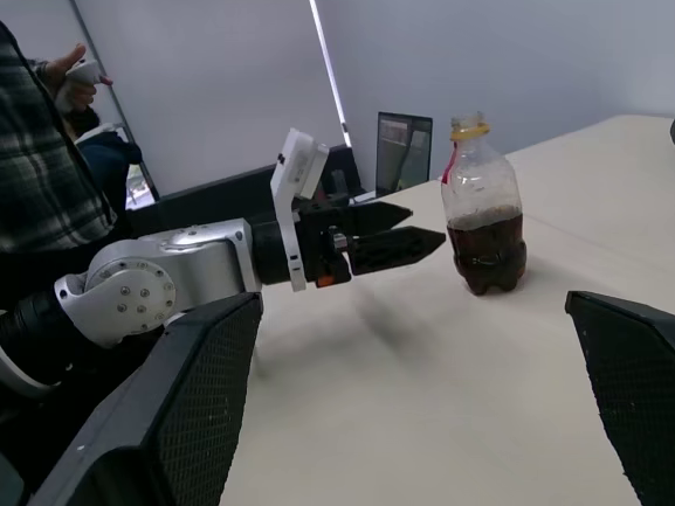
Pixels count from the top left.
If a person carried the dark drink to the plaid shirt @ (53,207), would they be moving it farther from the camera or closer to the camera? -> Farther.
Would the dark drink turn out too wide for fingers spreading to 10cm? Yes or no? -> No.
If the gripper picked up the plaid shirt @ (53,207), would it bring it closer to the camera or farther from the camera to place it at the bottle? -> Closer.
